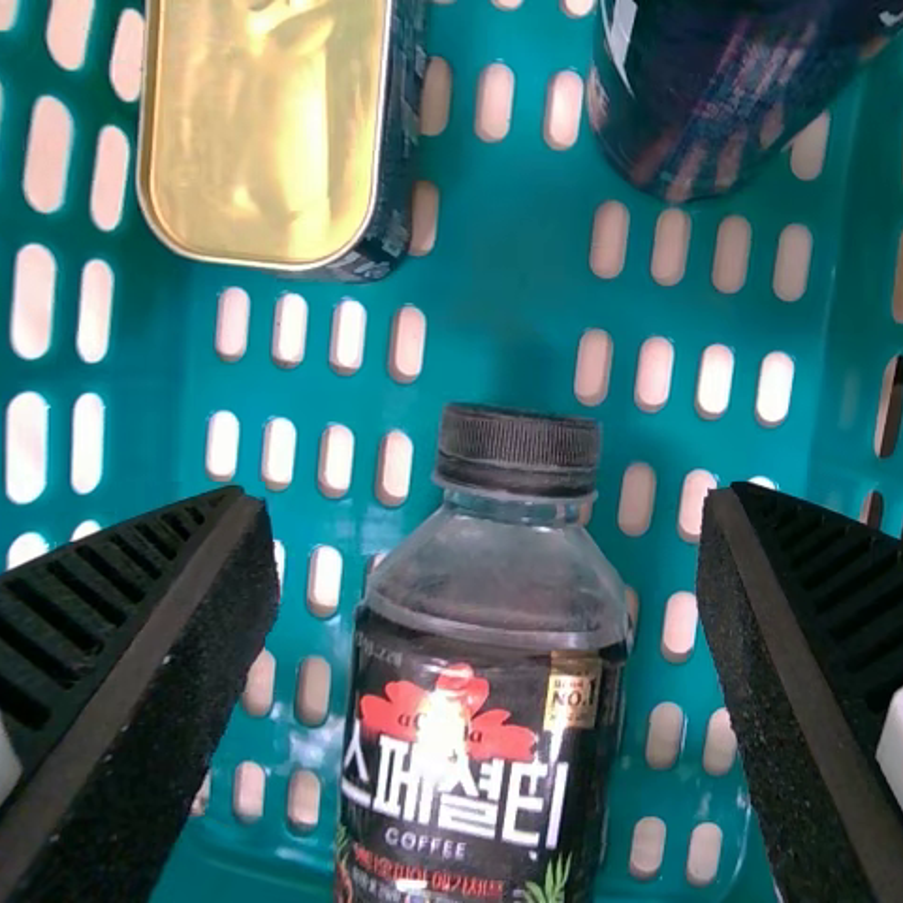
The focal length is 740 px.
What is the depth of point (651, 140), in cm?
16.9
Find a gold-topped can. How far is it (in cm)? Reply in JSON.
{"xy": [279, 121], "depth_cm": 16.5}
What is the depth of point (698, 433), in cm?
22.0
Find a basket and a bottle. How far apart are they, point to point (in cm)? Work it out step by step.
Basket: at (115, 377), depth: about 19.6 cm
Bottle: at (484, 710), depth: about 15.5 cm
Gap in the image plane: about 12.6 cm
Depth gap = 19.6 - 15.5 = 4.1 cm
Total distance = sqrt(gap in the image plane^2 + depth gap^2) = sqrt(12.6^2 + 4.1^2) = 13.3 cm
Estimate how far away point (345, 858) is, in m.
0.17
